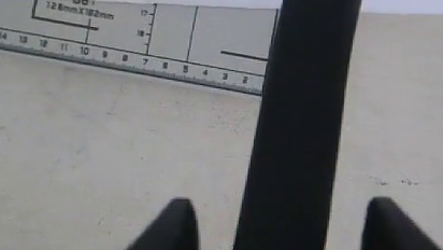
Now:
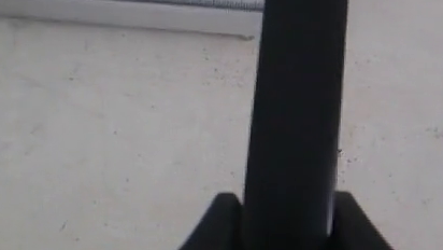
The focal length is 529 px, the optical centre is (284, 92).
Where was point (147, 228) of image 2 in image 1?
hidden
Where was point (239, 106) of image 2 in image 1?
[235, 145]
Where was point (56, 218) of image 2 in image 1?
[93, 215]
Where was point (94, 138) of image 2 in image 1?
[124, 159]
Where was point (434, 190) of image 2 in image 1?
hidden
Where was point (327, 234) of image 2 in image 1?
on the gripper
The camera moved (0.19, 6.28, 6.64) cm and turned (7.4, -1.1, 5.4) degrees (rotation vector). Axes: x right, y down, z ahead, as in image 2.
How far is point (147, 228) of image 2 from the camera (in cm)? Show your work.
Same point in image 1: hidden, so can't triangulate
Depth ≈ 21.4 cm
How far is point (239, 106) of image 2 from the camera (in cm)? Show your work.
Same point in image 1: (235, 145)
Lens distortion: small
Without the rotation = (235, 145) rotated by (-7.4, 1.1, -5.4) degrees = (253, 219)
Parallax in y = 219 - 106 = 113 px
Pixels from centre = 219 - 92 = 127 px
Depth = (focal length · move down - pixels from centre · move ahead) / parallax = (529 · 6.28 - 127 · 6.64) / 113 = (3322.12 - 843.28) / 113 = 2478.84 / 113 = 21.9 cm
